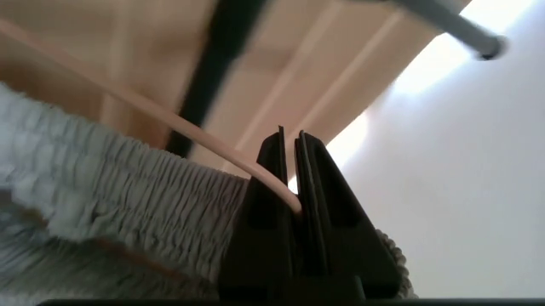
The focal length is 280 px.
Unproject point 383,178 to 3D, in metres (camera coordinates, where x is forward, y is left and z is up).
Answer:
(0.903, -0.369, -0.078)

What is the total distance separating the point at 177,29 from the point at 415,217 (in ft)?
2.673

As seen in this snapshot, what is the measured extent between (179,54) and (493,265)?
0.907 meters

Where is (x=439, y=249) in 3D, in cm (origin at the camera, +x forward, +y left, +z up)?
(80.4, -49.4, -27.8)

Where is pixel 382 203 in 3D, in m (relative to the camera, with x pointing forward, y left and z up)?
(0.916, -0.371, -0.164)

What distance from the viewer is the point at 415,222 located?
33.22 inches

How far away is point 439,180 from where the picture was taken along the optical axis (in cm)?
78.3

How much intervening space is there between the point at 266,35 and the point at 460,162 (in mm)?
609

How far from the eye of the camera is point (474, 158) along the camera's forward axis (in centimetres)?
72.0

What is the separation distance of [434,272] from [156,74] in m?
0.912

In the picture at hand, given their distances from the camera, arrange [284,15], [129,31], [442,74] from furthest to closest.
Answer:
[442,74] → [284,15] → [129,31]

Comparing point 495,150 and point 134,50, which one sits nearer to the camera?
point 134,50

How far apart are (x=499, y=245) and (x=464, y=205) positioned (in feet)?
0.395

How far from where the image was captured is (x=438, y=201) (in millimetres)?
791

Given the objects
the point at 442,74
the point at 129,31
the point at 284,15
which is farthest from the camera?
the point at 442,74

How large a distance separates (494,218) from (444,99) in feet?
1.096

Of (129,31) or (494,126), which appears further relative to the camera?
(494,126)

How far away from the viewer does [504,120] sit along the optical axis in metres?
0.672

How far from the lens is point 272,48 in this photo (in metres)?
0.608

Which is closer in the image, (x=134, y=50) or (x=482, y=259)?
(x=134, y=50)

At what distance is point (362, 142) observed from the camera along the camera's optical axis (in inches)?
37.05

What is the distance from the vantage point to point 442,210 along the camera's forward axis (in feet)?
2.579

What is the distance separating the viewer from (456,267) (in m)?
0.779
